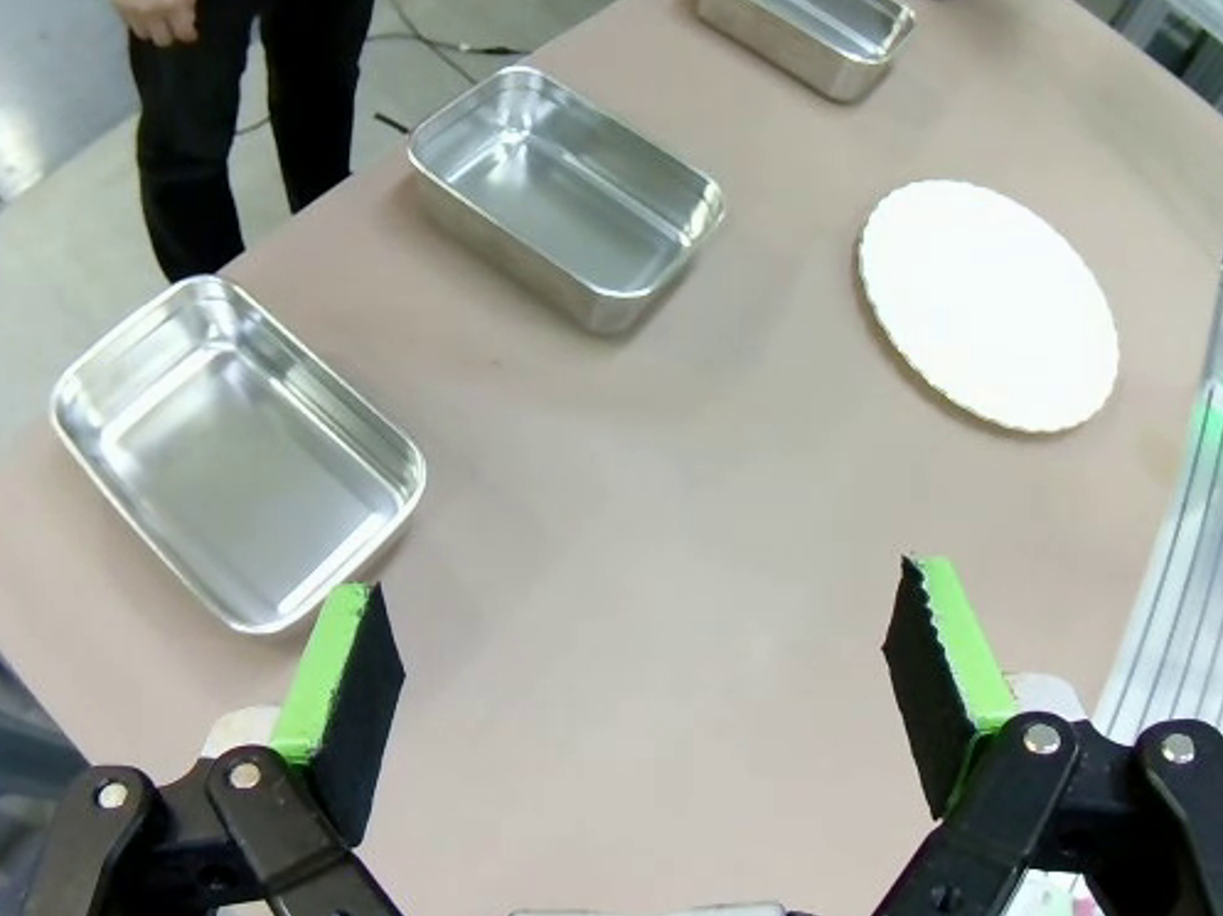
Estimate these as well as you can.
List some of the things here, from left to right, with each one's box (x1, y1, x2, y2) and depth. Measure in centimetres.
silver metal tray: [52, 276, 426, 633], 46.4 cm
silver metal tray: [411, 66, 723, 335], 59.7 cm
white round plate: [859, 180, 1120, 433], 61.3 cm

